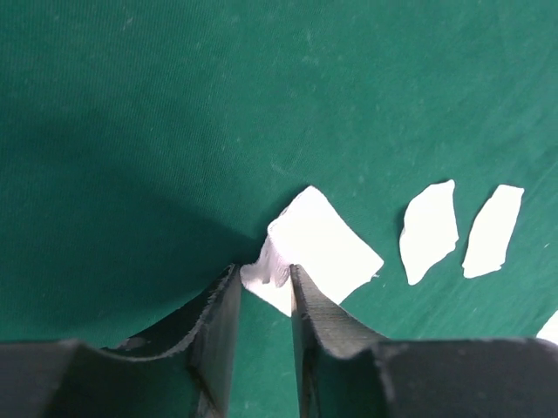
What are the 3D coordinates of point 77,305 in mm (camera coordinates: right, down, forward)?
(-74, 33, 119)

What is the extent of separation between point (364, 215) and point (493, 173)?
11.5cm

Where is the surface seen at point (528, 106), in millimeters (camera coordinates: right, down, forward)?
(159, -69, 219)

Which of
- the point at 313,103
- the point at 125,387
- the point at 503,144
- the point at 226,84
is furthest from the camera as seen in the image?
the point at 503,144

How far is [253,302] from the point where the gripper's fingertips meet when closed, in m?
0.025

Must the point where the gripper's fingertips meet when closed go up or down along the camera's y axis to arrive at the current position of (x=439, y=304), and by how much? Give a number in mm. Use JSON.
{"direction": "down", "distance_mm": 49}

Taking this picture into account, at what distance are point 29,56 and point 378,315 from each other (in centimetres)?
22.0

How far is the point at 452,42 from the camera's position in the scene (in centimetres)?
16.1

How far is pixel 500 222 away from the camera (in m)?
0.262

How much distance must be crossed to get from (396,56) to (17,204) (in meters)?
0.151

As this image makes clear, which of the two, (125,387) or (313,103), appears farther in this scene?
(313,103)

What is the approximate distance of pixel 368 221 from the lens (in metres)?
0.182

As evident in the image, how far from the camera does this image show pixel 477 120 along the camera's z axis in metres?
0.196

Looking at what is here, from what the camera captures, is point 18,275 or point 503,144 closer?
point 18,275

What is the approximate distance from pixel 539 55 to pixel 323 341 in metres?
0.230

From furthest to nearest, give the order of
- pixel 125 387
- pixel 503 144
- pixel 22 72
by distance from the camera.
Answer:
pixel 503 144 → pixel 22 72 → pixel 125 387

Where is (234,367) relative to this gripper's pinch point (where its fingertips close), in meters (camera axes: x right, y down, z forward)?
(-0.018, 0.056, 0.027)

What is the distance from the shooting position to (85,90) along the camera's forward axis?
95mm

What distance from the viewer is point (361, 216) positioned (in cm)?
17.8

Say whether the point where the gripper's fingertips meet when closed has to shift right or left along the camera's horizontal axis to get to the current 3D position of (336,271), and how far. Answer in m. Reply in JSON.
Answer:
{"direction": "right", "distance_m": 0.036}

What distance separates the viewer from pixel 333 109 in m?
0.142

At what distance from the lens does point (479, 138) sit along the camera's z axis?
204mm

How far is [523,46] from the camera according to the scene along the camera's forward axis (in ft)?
0.627

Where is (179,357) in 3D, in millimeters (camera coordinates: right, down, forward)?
(-18, 25, 58)

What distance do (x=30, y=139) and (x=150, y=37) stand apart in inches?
1.76

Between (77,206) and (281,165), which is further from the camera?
(281,165)

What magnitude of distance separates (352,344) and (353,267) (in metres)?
0.124
